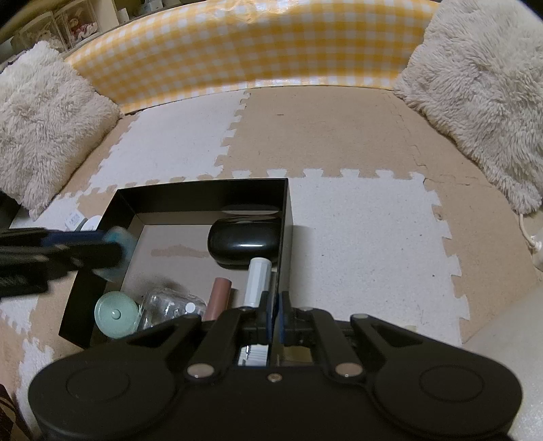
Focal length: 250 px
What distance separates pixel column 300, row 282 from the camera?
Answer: Looks like 23.7 cm.
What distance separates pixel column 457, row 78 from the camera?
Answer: Looks like 25.4 cm.
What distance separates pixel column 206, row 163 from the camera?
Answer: Looks like 35.4 cm.
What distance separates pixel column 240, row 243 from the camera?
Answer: Looks like 23.4 cm.
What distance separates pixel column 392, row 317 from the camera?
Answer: Looks like 20.5 cm.
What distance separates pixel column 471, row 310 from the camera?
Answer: Looks like 19.2 cm.
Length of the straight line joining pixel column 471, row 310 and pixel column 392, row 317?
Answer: That's roughly 9.3 cm.
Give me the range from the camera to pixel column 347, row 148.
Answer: I'd estimate 33.7 cm.
